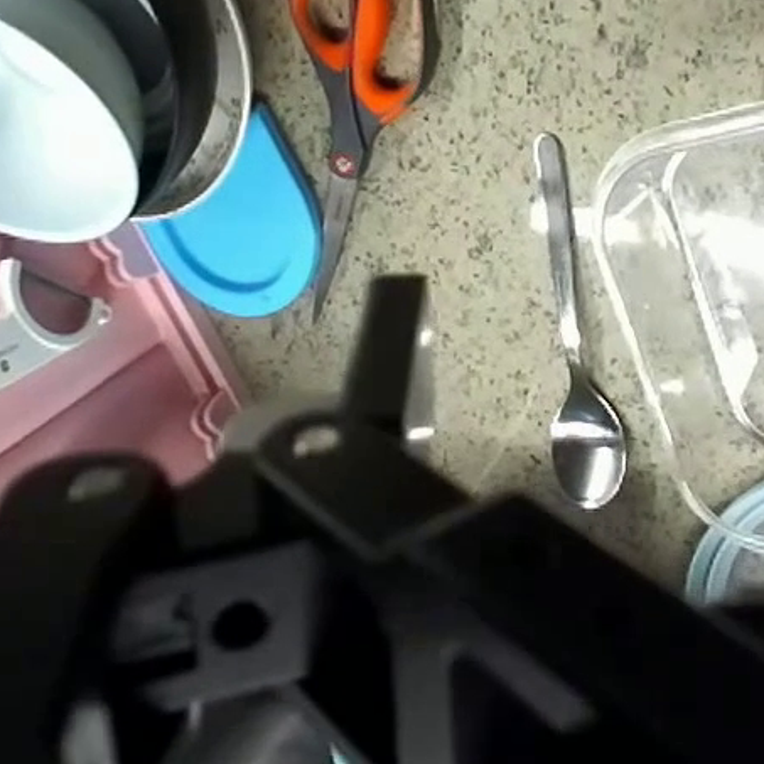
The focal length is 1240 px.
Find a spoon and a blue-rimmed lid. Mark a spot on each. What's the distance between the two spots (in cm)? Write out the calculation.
Spoon: pixel (582, 427), depth ≈ 60.2 cm
Blue-rimmed lid: pixel (238, 247), depth ≈ 65.6 cm
Gap in the image plane ≈ 20.0 cm
Depth gap = 65.6 - 60.2 = 5.4 cm
Straight-line distance = √(gap in the image plane² + depth gap²) = √(20.0² + 5.4²) = 20.7 cm
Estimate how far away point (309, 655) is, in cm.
11.6
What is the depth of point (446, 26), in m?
0.570
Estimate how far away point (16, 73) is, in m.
0.603
